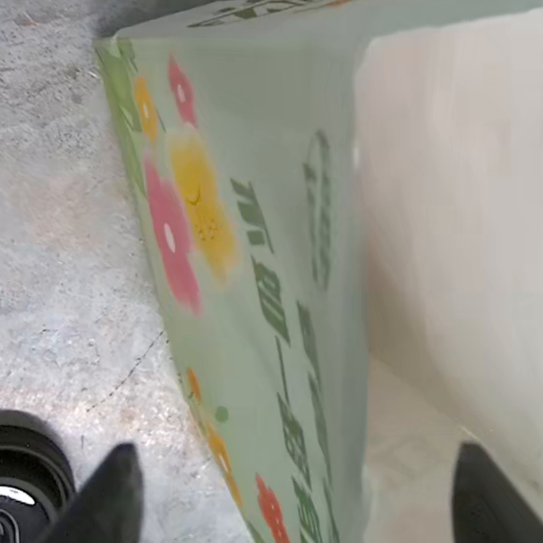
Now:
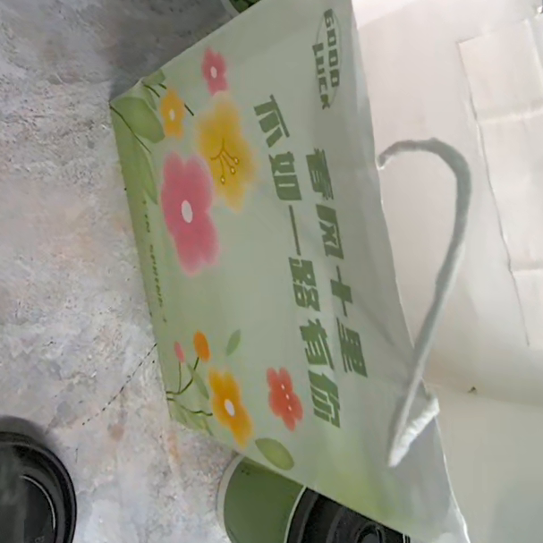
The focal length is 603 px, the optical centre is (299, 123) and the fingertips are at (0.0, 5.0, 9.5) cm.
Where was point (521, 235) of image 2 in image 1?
out of view
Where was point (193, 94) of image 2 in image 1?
[163, 104]
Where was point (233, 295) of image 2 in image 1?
[220, 369]
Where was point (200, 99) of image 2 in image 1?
[170, 117]
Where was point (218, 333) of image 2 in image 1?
[208, 390]
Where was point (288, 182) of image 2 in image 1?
[273, 307]
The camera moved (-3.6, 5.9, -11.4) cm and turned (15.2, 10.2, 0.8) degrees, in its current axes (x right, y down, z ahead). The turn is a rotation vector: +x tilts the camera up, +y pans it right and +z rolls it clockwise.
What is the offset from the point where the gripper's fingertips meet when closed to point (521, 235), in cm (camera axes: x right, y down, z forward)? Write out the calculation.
Match in image 1: out of view, so can't triangulate
Depth ~ 29.7 cm
Right of the camera ~ 10.9 cm
Down from the camera ~ 5.2 cm
Offset = (right, down, depth) - fingertips = (10.9, 5.2, 29.7) - (0.0, 5.0, 9.5) = (10.9, 0.2, 20.2) cm
Between the fingers? no
